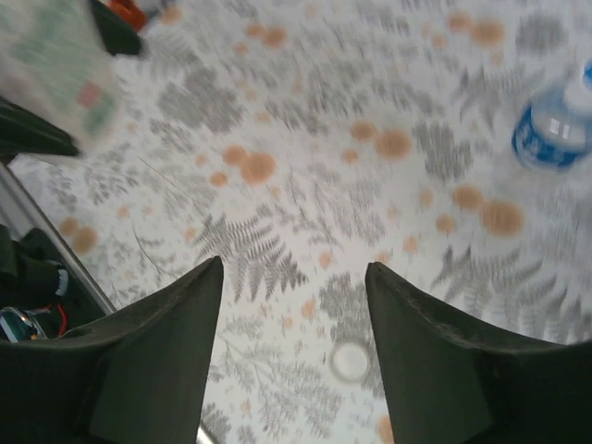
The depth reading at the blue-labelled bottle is 286 mm.
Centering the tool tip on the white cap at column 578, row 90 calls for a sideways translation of 201 mm right.
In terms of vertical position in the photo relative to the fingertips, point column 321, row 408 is further down.
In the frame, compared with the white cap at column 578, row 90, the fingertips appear lower.
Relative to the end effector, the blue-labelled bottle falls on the right.
